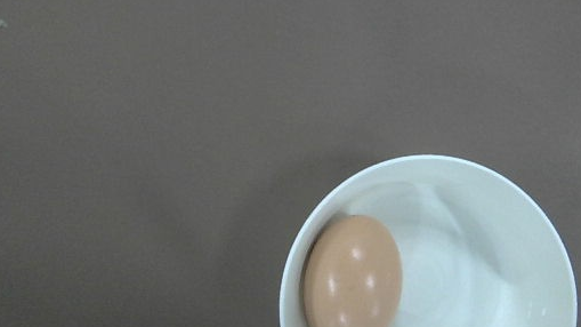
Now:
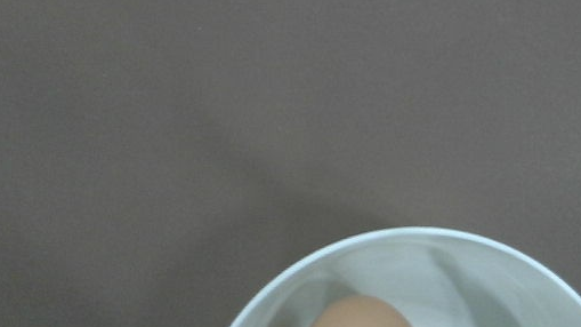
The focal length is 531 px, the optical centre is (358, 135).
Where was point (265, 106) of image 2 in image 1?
[320, 87]
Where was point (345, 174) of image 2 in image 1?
[375, 135]
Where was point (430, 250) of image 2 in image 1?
[436, 186]
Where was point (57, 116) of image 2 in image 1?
[175, 90]
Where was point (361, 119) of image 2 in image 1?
[387, 97]
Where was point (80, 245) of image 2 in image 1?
[188, 181]
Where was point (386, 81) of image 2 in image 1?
[405, 72]
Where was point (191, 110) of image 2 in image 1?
[268, 88]
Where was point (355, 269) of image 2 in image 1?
[383, 199]
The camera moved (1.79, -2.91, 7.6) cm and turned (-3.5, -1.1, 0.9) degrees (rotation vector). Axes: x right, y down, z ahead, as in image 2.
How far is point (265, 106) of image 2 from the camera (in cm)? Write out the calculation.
Same point in image 1: (320, 87)
Lens distortion: small
Corrected for the turn = (320, 87) rotated by (3.5, 1.1, -0.9) degrees = (329, 55)
Parallax in x = 329 - 265 = 64 px
Pixels from centre = 329 - 358 = -29 px
Depth = (focal length * move right - pixels from centre * move ahead) / parallax = (531 * 1.79 - (-29) * 7.6) / 64 = (950.49 - (-220.4)) / 64 = 1170.89 / 64 = 18.3 cm
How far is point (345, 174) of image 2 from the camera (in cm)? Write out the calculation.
Same point in image 1: (375, 135)
Lens distortion: small
Corrected for the turn = (375, 135) rotated by (3.5, 1.1, -0.9) degrees = (385, 102)
Parallax in y = 102 - 174 = -72 px
Pixels from centre = 102 - 135 = -33 px
Depth = (focal length * move down - pixels from centre * move ahead) / parallax = (531 * (-2.91) - (-33) * 7.6) / (-72) = (-1545.21 - (-250.8)) / (-72) = -1294.41 / (-72) = 18.0 cm
